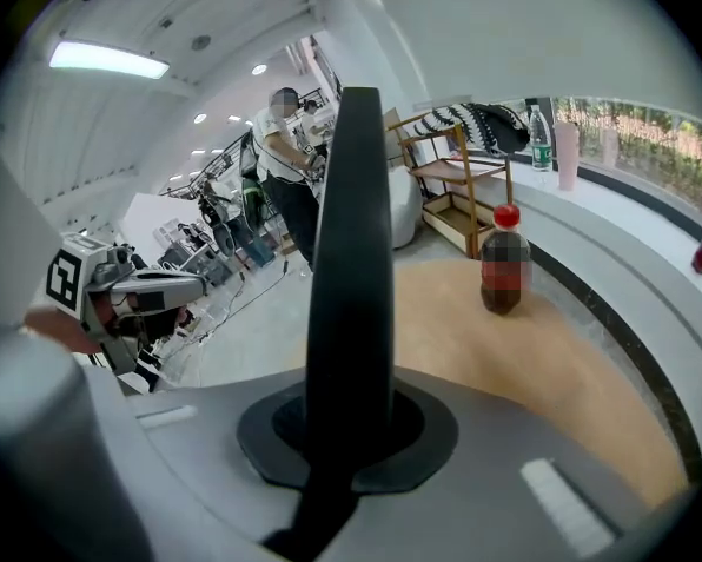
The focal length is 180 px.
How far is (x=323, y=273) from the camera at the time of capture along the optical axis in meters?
0.067

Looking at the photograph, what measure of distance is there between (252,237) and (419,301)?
2.625 m

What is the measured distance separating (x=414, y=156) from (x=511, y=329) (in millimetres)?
1701

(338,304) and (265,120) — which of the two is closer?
(338,304)

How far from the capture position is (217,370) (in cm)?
121.7

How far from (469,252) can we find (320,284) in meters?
1.027

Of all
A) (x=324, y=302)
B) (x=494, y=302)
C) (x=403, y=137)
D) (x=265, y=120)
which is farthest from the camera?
(x=403, y=137)

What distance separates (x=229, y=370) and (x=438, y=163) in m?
2.198

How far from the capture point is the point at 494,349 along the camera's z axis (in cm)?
19.7

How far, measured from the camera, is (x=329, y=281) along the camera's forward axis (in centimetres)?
6.7

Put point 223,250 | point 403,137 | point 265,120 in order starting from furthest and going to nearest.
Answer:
point 223,250
point 403,137
point 265,120

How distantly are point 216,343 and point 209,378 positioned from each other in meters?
0.423

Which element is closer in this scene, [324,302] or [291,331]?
[324,302]

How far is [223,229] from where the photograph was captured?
6.686 feet

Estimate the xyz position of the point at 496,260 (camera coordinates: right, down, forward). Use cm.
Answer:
(17.3, -2.3, 17.5)

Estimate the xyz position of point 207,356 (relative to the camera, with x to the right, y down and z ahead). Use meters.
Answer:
(-1.404, 0.742, 1.417)

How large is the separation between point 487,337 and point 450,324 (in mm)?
60

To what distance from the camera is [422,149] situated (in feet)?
4.249

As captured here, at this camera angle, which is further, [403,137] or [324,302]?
[403,137]

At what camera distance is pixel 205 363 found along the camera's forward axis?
135.0 cm

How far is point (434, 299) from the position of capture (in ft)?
1.007

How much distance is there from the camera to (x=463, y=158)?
54.3cm

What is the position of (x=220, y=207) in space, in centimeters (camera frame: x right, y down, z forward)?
(-170.0, -93.8, 193.6)
